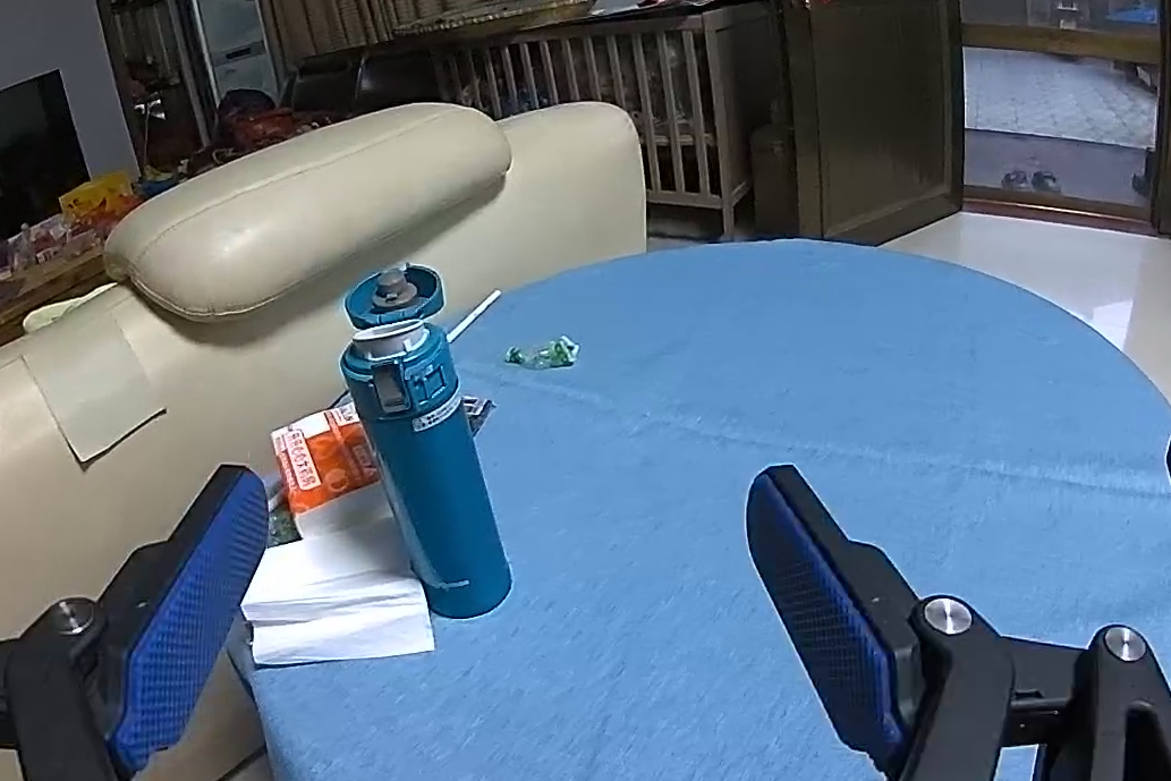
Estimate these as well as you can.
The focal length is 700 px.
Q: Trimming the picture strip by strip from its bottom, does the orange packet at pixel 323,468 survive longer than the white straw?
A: No.
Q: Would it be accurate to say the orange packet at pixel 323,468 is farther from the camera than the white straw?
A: No.
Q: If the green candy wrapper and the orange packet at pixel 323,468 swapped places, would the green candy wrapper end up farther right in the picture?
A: No.
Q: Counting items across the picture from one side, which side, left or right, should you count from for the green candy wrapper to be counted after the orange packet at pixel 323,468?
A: Left.
